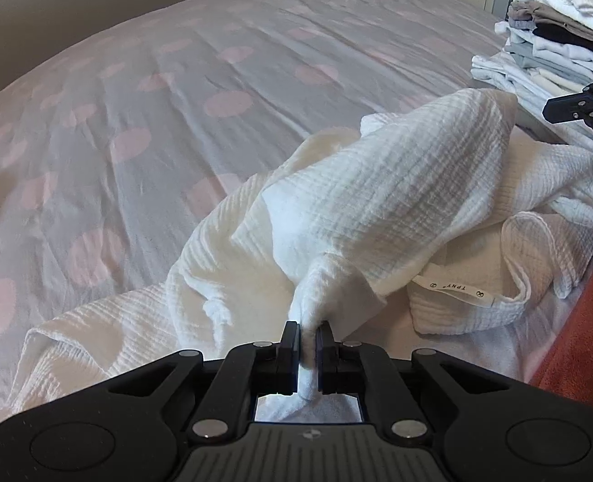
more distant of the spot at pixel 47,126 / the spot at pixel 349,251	The spot at pixel 47,126.
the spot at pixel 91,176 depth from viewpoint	38.1 centimetres.
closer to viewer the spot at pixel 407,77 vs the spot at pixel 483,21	The spot at pixel 407,77.
